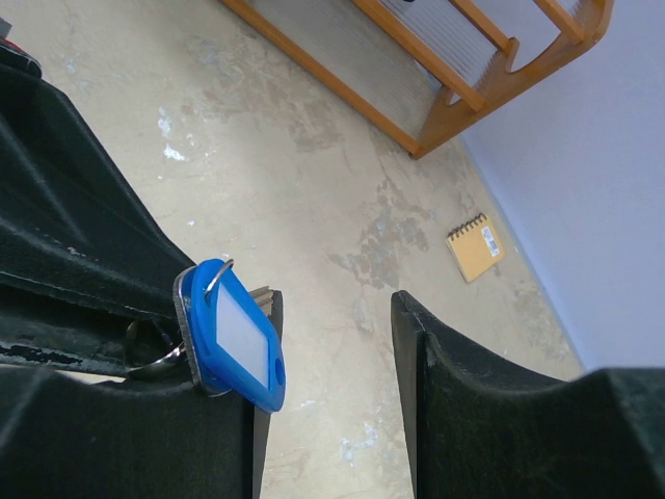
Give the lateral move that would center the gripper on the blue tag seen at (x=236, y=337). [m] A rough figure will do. left by 0.02
